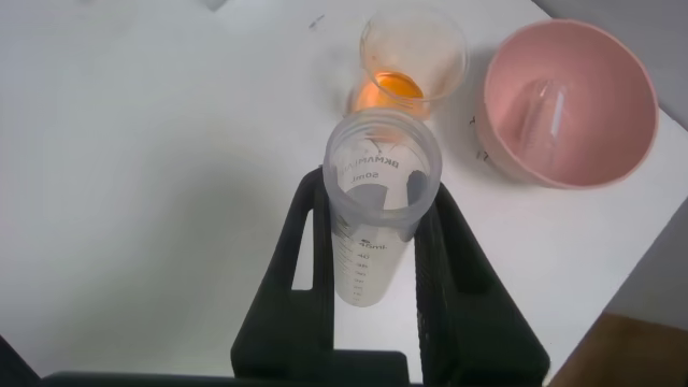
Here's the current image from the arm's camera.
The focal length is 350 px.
depth of the bowl @ column 613, row 59
Answer in a sentence.
=> It's 30.5 centimeters away.
Check whether pixel column 561, row 130 lies at a greater depth than pixel column 372, row 231. Answer yes or no.
=> Yes
Give the depth of pixel column 69, row 261 relative to the camera. Answer in a sentence.
=> It's roughly 30.7 centimeters from the lens.
am i right that pixel column 600, row 53 is further from camera than pixel column 636, row 309
Answer yes or no.
=> No
Give me the range from the camera to pixel column 224, row 218. Answer in a sentence.
=> I'd estimate 32.3 centimeters.
What's the camera's distance to pixel column 22, row 141? Tell me briefly.
=> 32.3 centimeters, roughly.
How far does the bowl @ column 613, row 59 sit from pixel column 561, row 130? Answer in a sentence.
=> It's about 7.1 centimeters.
